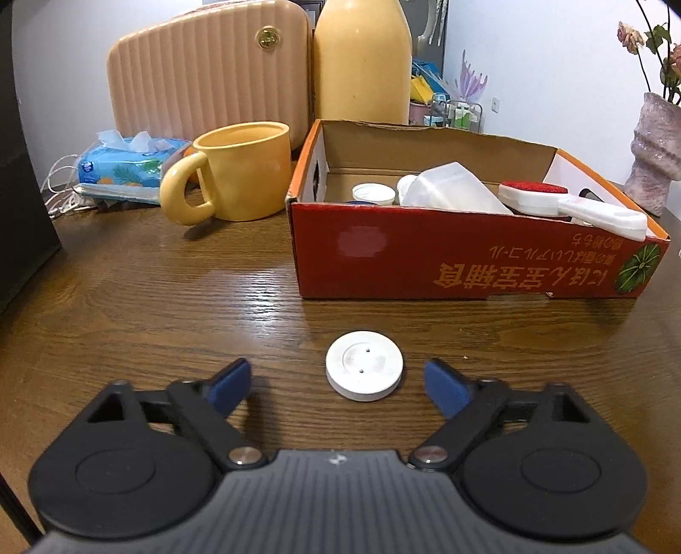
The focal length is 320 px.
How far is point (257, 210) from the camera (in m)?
0.29
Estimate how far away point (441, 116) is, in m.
1.82
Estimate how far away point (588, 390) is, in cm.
14.8
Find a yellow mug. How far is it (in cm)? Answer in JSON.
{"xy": [238, 173], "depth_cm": 25.6}
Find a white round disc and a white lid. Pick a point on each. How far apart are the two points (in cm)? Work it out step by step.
White round disc: at (364, 371), depth ≈ 15.7 cm
White lid: at (373, 194), depth ≈ 29.3 cm
Gap in the image plane ≈ 13.1 cm
Depth gap = 29.3 - 15.7 = 13.6 cm
Total distance = √(gap in the image plane² + depth gap²) = √(13.1² + 13.6²) = 18.9 cm
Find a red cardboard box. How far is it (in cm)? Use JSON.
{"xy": [468, 260], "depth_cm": 18.2}
